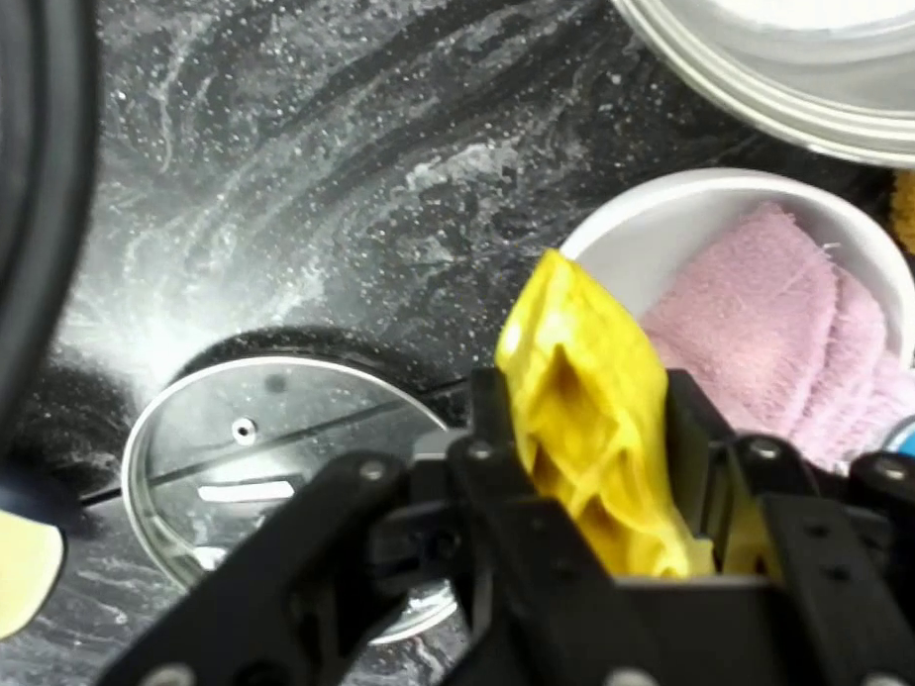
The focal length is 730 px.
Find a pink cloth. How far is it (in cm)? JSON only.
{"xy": [755, 319], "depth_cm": 24.0}
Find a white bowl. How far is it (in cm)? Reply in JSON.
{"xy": [641, 227], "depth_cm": 24.0}
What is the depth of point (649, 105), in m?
0.240
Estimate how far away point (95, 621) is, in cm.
39.6
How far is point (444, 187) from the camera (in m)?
0.261
